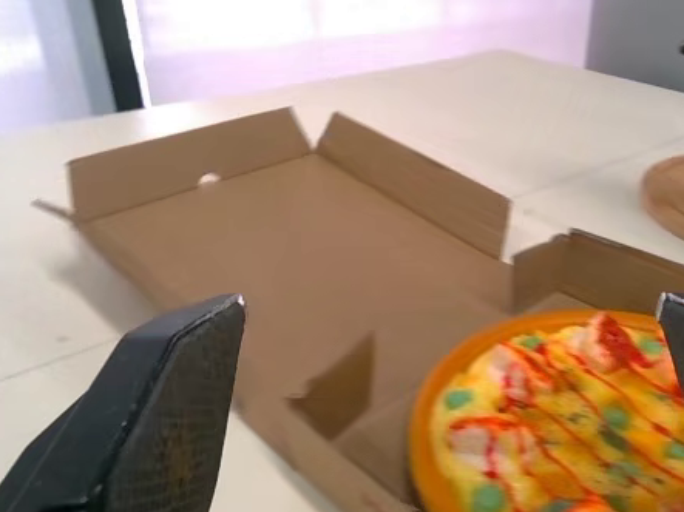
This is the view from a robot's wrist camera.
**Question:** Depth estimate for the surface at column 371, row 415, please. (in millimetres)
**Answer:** 247 millimeters

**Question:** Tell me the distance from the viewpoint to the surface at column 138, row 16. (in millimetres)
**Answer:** 811 millimeters

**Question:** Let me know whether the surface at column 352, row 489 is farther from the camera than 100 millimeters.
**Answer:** Yes

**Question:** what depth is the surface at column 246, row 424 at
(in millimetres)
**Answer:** 250 millimeters

